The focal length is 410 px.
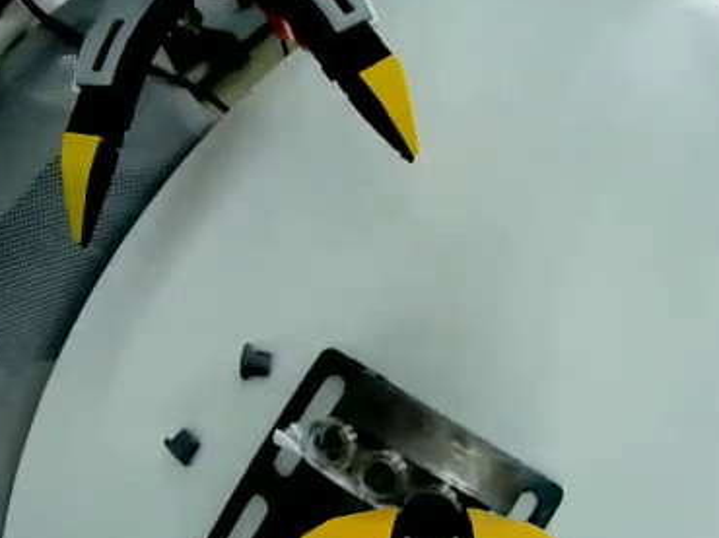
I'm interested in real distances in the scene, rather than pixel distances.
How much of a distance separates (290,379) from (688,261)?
0.247 meters

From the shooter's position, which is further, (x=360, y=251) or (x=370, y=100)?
(x=360, y=251)

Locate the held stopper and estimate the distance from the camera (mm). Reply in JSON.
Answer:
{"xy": [430, 517], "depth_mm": 108}

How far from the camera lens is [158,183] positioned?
293 millimetres

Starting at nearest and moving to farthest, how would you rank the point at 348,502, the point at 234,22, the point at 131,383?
the point at 348,502
the point at 131,383
the point at 234,22

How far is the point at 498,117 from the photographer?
0.253 metres

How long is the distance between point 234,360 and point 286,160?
0.428 feet

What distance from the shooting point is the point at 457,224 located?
22.6 cm

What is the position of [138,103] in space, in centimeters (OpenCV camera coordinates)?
(-16.8, -12.5, 26.0)

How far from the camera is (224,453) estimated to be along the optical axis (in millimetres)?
198

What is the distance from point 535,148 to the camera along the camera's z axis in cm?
23.9

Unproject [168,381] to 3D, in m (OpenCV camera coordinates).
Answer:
(-0.115, 0.062, 0.219)

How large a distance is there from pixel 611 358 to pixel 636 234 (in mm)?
82

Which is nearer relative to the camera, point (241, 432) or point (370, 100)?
point (370, 100)

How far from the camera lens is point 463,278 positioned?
0.214m

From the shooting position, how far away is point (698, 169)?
0.218 m

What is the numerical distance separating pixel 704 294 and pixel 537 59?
8.40 inches

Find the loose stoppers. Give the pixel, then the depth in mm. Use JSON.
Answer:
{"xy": [179, 447], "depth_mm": 190}

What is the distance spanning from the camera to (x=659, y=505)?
0.147 meters
